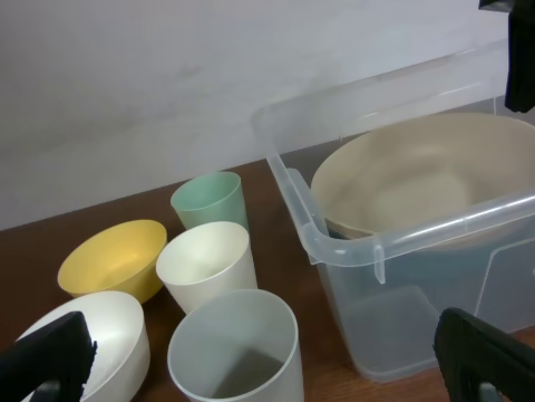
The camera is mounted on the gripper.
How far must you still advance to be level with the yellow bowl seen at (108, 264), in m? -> about 0.282 m
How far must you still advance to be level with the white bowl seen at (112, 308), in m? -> about 0.180 m
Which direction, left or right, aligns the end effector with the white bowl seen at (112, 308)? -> left
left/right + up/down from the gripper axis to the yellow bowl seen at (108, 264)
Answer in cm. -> left 19.0 cm and down 18.3 cm
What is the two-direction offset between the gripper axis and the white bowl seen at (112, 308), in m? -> left 0.141 m and down 0.158 m
